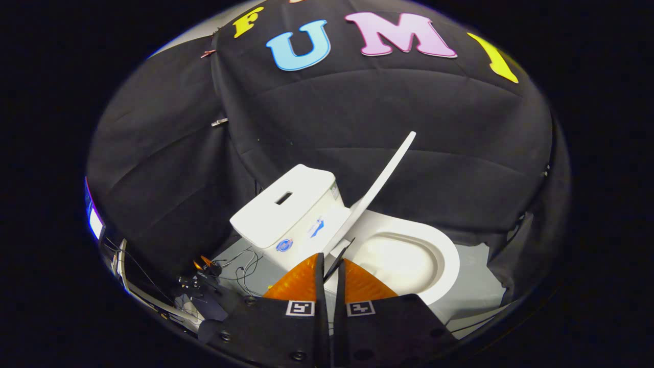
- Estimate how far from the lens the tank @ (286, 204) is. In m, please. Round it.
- 0.48 metres
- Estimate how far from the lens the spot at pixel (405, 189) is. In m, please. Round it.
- 0.71 metres
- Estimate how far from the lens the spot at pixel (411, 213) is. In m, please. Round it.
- 0.79 metres
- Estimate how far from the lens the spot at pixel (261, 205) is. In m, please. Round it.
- 0.49 metres
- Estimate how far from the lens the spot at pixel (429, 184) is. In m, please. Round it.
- 0.63 metres
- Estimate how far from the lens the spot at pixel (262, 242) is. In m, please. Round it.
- 0.38 metres
